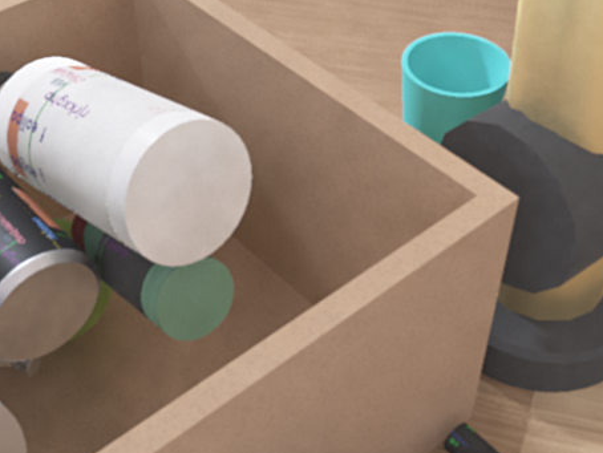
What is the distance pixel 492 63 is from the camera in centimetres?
63.8

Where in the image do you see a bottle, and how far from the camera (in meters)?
(161, 286), 0.456 meters

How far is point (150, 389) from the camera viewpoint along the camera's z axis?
0.568 metres

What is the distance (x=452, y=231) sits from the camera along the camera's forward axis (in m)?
0.425

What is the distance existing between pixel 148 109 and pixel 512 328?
248 millimetres

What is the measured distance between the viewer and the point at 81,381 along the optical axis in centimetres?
57.2

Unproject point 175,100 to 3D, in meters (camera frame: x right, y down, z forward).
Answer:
(-0.080, -0.080, 0.626)

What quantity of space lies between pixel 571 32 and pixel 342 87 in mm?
117

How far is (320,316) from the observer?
1.282 ft

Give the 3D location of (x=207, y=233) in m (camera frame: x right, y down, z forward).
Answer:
(-0.043, 0.003, 0.458)

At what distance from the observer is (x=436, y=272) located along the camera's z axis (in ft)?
1.394

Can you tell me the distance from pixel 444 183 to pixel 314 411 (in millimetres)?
121

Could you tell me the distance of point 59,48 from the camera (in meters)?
0.587

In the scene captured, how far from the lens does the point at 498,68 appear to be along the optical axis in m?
0.632

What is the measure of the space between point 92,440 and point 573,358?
26.9cm
